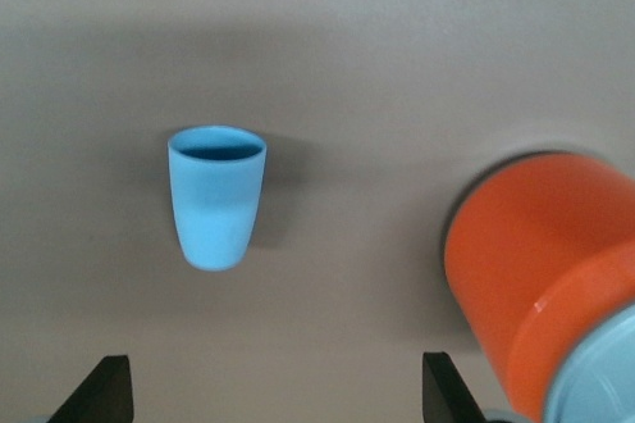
> Quick one: is the light-blue cup located at (200, 185) under 3.8 cm wide?
Nope.
> How far away from the viewer does the light-blue cup located at (200, 185) sit? Give it in cm.
37.8 cm.
